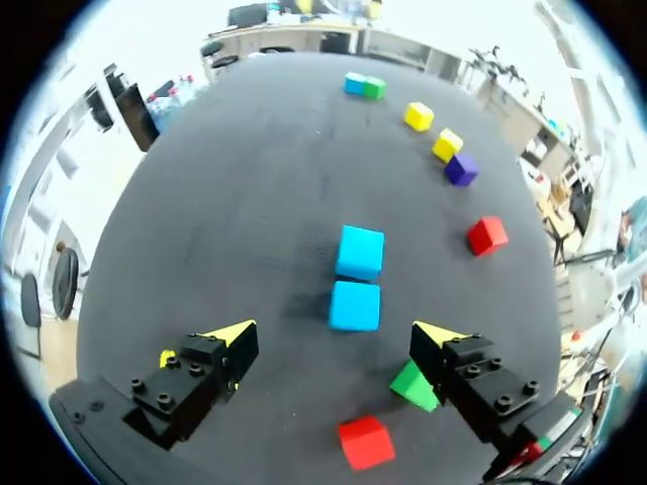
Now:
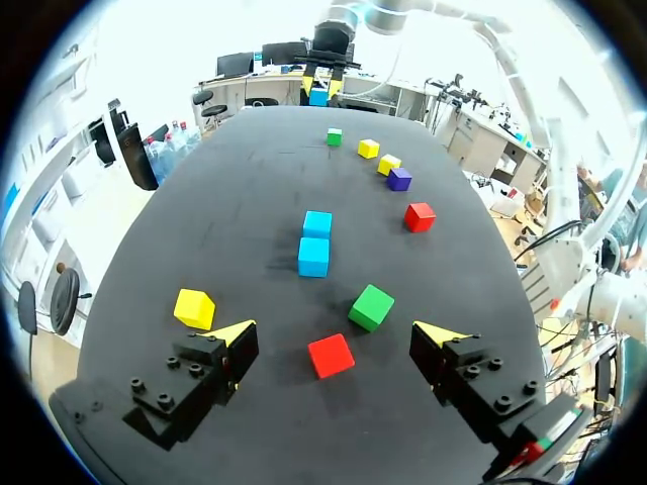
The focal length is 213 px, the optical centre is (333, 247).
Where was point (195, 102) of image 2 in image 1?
[204, 54]
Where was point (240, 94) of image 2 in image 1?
[254, 44]
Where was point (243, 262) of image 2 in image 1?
[247, 300]
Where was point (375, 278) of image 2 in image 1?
hidden
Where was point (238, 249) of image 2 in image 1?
[238, 277]
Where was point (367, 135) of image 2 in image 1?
[414, 98]
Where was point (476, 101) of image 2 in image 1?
[513, 76]
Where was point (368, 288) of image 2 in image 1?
hidden
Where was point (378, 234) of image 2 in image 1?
[439, 259]
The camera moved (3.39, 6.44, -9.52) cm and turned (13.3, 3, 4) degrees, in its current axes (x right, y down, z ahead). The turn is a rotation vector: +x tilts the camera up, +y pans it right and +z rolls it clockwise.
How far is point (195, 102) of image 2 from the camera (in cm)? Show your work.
Match in image 1: (204, 54)
Lens distortion: too large to triangulate
Depth ≈ 157.5 cm
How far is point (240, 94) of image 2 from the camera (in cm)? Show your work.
Match in image 1: (254, 44)
Lens distortion: too large to triangulate
Depth ≈ 235.7 cm
